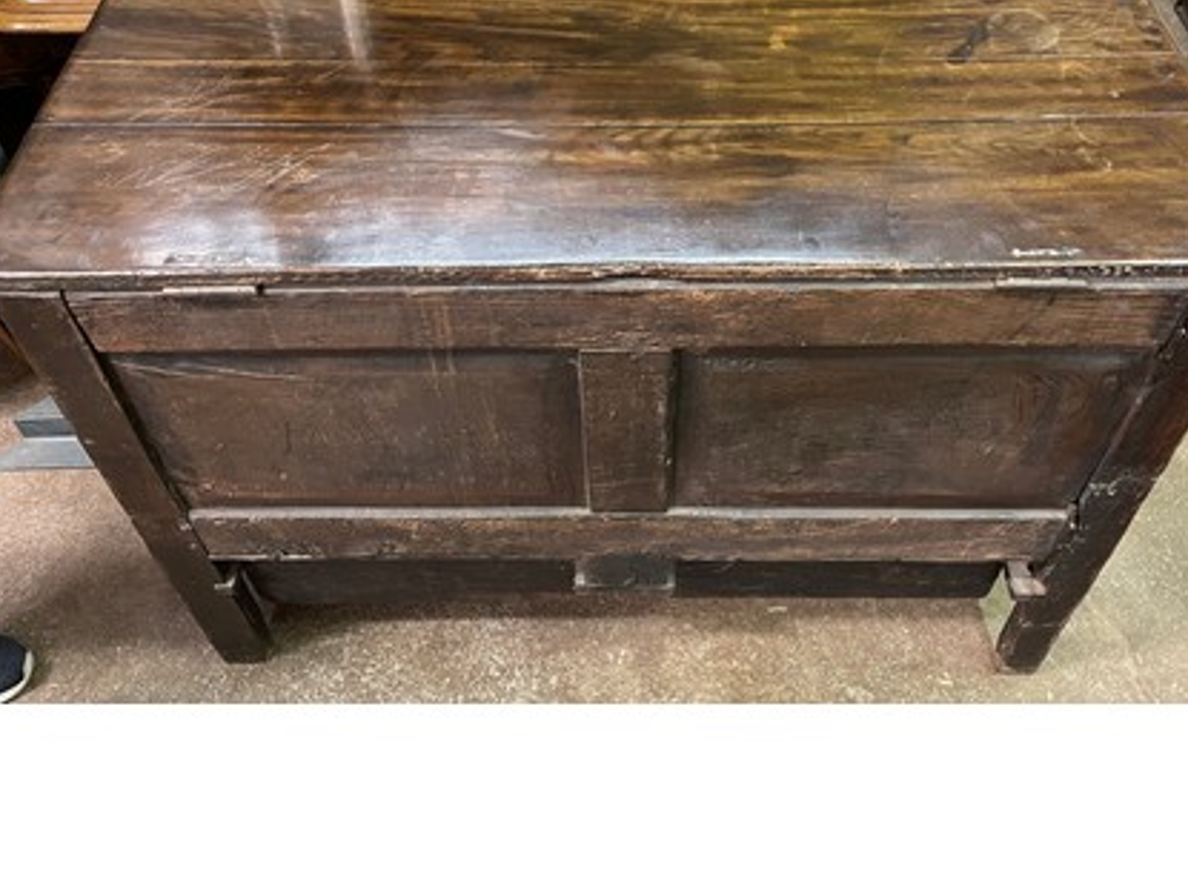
Looking at this picture, how long is the moulded panel @ 362,427, in meters? Round it. Tell me briefly. Answer: Physically, the moulded panel @ 362,427 is about 0.4 metres in length.
how far the oak chest @ 634,279 from the moulded panel @ 362,427
(Unit: meters) Round it. Answer in a sentence. Answer: The vector from the oak chest @ 634,279 to the moulded panel @ 362,427 has a length of 0.3 metres.
What's the camera's distance to the moulded panel @ 362,427, in meters? Round it. Answer in a sentence. Answer: The range from the camera to the moulded panel @ 362,427 is 1.5 metres.
Along the viewing direction, how far away is the panelled front @ 636,416, in meters? Round it. Answer in a sentence. Answer: The camera is separated from the panelled front @ 636,416 by 1.4 metres.
